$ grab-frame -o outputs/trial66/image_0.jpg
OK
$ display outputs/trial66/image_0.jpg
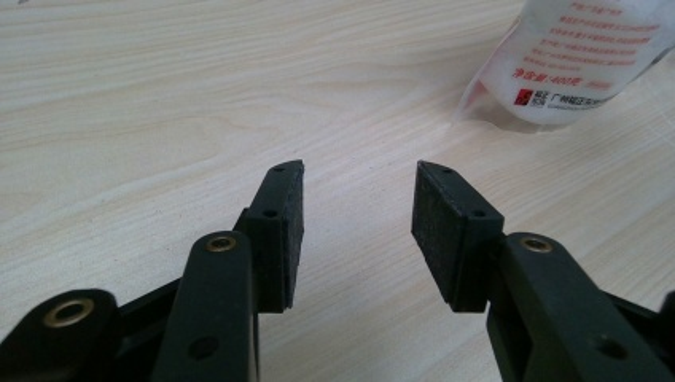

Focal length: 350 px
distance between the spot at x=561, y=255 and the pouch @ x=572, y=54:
0.135m.
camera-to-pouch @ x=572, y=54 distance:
0.160m.
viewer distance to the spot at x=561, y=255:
0.070m.
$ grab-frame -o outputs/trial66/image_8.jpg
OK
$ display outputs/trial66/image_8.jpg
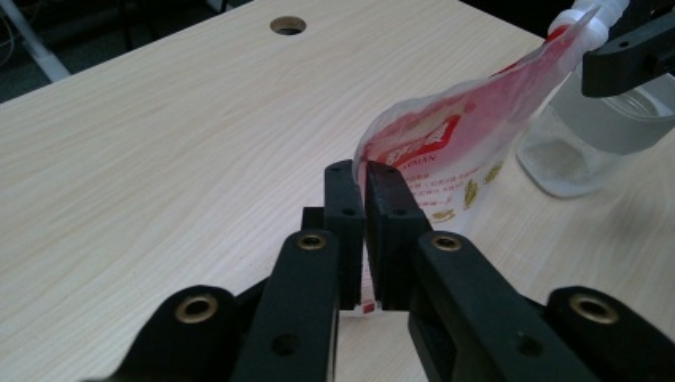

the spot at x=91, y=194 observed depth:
0.298m.
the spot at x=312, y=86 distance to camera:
0.398m.
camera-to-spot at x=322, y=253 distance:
0.072m.
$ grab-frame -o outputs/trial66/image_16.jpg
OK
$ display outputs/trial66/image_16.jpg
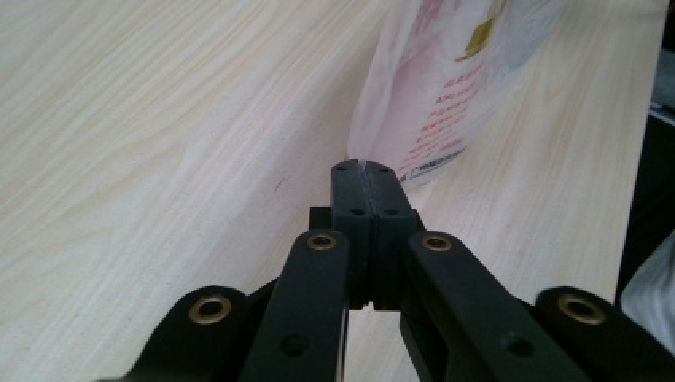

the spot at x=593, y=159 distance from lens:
0.216m.
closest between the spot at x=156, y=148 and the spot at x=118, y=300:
The spot at x=118, y=300.
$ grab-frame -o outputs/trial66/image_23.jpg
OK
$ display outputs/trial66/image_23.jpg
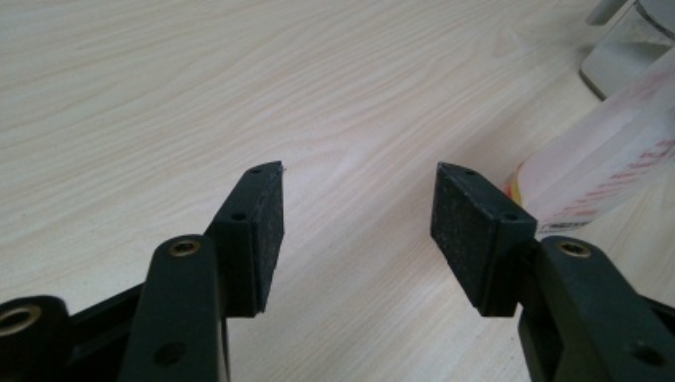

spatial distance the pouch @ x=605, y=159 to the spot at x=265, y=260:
0.138m.
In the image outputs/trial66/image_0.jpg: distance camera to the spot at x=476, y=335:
0.139m.
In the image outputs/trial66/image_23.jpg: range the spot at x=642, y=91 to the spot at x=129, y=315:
0.177m.
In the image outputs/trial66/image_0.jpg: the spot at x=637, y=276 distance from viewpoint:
0.167m.
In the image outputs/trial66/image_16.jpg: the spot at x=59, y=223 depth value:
0.167m.
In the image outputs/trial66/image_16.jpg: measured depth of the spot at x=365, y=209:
0.086m.
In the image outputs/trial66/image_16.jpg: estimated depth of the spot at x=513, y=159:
0.209m.
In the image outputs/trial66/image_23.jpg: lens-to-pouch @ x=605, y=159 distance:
0.136m.
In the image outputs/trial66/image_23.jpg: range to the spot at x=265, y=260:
0.086m.
